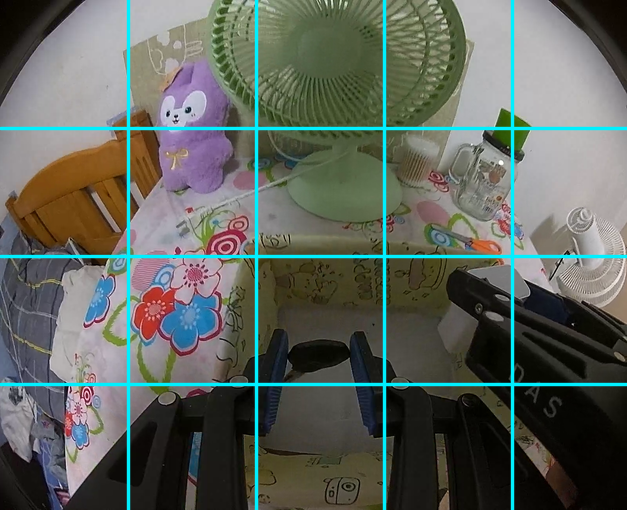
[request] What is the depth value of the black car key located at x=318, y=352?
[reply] Around 11.2 cm.
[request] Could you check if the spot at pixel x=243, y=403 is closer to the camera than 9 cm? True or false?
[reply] True.
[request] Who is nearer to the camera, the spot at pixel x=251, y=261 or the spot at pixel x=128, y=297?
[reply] The spot at pixel x=251, y=261.
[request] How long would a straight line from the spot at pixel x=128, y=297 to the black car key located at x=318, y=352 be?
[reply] Around 26.4 cm.
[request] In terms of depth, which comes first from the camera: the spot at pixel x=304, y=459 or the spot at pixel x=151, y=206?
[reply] The spot at pixel x=304, y=459.
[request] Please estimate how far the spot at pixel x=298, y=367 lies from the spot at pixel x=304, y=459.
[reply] Around 7.3 cm.
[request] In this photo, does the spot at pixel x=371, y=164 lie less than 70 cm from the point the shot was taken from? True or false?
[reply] True.
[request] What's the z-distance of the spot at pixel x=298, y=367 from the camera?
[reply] Around 11.5 cm.
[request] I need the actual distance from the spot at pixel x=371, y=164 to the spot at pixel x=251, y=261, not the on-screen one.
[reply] Around 29.1 cm.
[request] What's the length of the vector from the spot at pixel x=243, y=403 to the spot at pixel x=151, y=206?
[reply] Around 39.3 cm.
